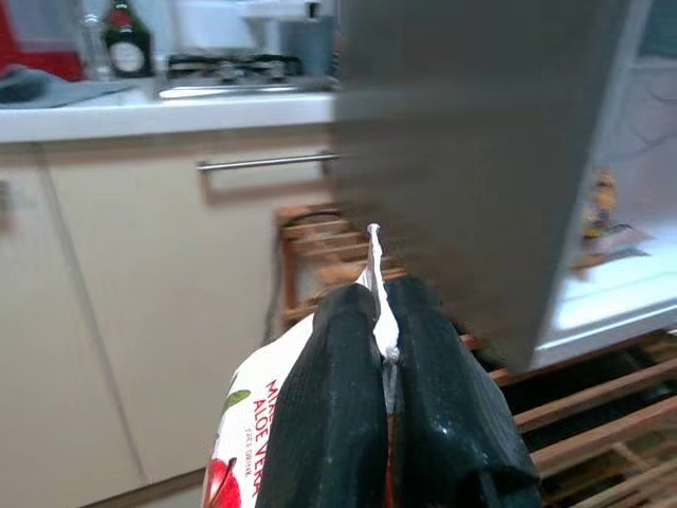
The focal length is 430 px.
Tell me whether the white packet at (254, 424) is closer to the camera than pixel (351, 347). Nope.
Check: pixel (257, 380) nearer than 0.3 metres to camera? Yep.
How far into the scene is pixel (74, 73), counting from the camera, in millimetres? Estimated at 879 millimetres.
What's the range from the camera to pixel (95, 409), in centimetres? About 74 centimetres.
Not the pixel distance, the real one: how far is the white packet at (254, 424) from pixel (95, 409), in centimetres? They're about 77 centimetres apart.
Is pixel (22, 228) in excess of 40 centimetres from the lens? Yep.
